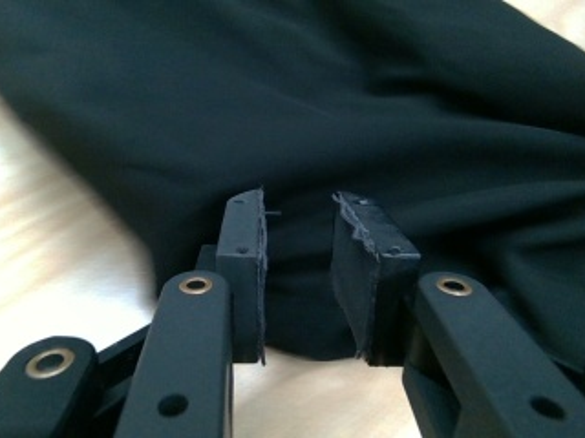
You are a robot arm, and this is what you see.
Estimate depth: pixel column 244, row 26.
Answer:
194 millimetres
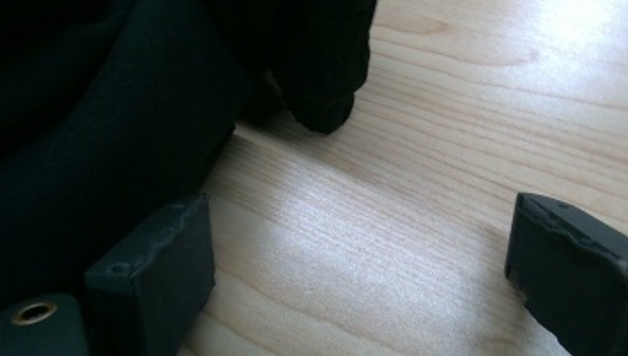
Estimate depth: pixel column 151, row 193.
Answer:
76 millimetres
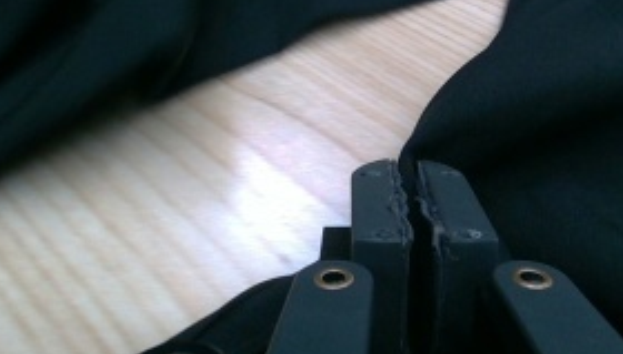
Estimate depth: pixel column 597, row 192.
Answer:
98 millimetres
